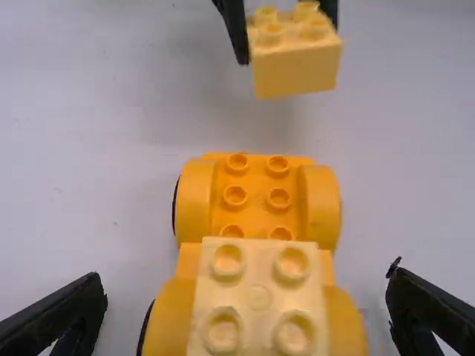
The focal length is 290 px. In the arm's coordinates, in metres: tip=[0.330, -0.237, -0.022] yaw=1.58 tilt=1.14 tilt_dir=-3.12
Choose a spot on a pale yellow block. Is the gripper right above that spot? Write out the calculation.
Pale yellow block: at (259, 297)
Going straight down, the gripper lands at: (245, 285)
Error right in the picture ≈ 0.004 m
Error up in the picture ≈ -0.011 m
Picture right, in the arm's axes = (cos(yaw), sin(yaw)) = (cos(1.58), sin(1.58)) = (-0.009, 1.000)
Picture up, in the arm's axes = (-sin(yaw), cos(yaw)) = (-1.000, -0.009)
Move = error right × picture right + error up × picture up = 0.004 × (-0.009, 1.000) + (-0.011) × (-1.000, -0.009) = (0.011, 0.004) m
Target = tip + move = (0.330, -0.237) + (0.011, 0.004) = (0.341, -0.233) m
Length of the move = √(0.011² + 0.004²) = 0.012 m
Lined up (within 0.02 m)? 0.012 < 0.02, so yes
